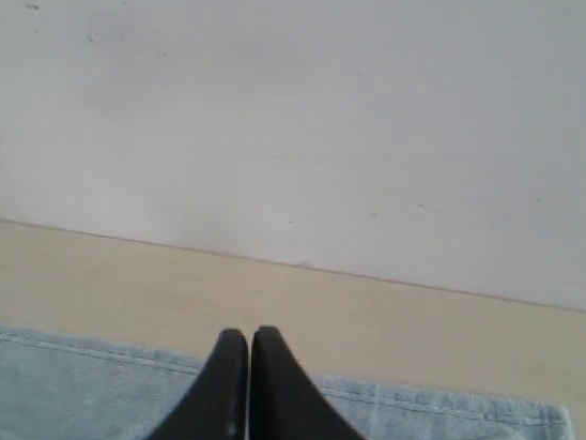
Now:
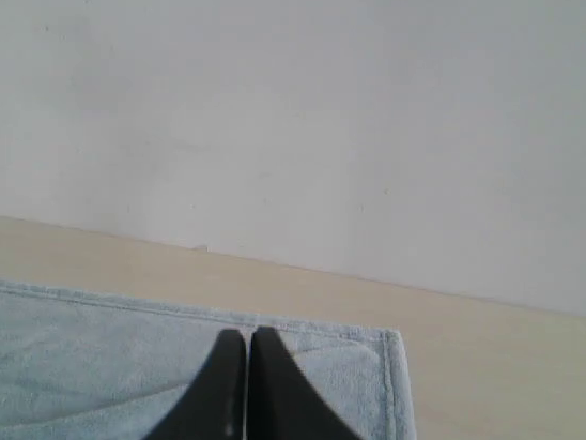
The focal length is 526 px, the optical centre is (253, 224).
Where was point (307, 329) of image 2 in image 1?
[441, 407]
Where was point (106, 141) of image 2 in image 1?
[186, 168]
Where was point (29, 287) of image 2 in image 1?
[128, 349]
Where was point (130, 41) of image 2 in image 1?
[191, 59]
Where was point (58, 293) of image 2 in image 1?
[156, 357]
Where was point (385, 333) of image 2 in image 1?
[547, 411]
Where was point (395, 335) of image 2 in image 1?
[560, 416]
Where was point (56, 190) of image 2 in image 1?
[146, 216]
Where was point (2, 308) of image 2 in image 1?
[102, 385]
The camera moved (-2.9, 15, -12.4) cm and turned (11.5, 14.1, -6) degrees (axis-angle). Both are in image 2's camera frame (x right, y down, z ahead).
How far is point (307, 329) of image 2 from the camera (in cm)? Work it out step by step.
Same point in image 1: (441, 407)
Lens distortion: small
With the camera's turn undone = (441, 407) rotated by (-11.5, -14.1, 6) degrees = (289, 536)
Parallax in y = 536 - 329 = 207 px
Pixels from centre = 536 - 224 = 312 px
Depth = (focal length × move down - pixels from centre × move ahead) / parallax = (526 × 15 - 312 × (-12.4)) / 207 = (7890 - (-3868.8)) / 207 = 11758.8 / 207 = 56.8 cm
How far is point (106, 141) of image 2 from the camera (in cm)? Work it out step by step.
Same point in image 1: (186, 168)
Lens distortion: small
With the camera's turn undone = (186, 168) rotated by (-11.5, -14.1, 6) degrees = (49, 260)
Parallax in y = 260 - 141 = 119 px
Pixels from centre = 260 - 224 = 36 px
Depth = (focal length × move down - pixels from centre × move ahead) / parallax = (526 × 15 - 36 × (-12.4)) / 119 = (7890 - (-446.4)) / 119 = 8336.4 / 119 = 70.1 cm
